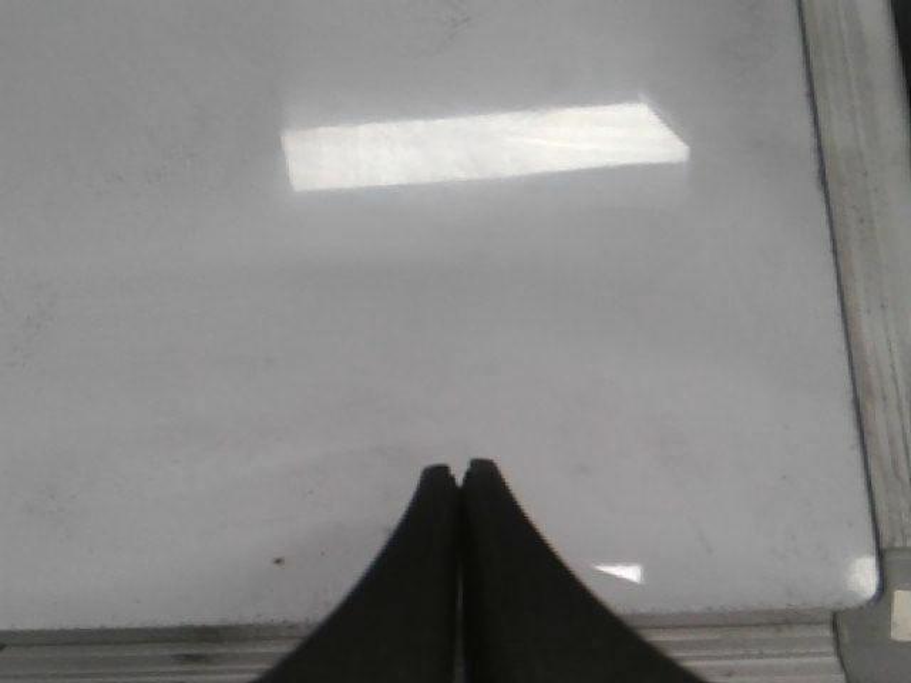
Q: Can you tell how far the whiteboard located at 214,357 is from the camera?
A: 156 mm
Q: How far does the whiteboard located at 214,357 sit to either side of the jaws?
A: Left by 55 mm
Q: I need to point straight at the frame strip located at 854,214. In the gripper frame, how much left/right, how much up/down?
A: Right by 88 mm, then up by 39 mm
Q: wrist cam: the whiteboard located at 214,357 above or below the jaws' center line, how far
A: Up by 10 mm
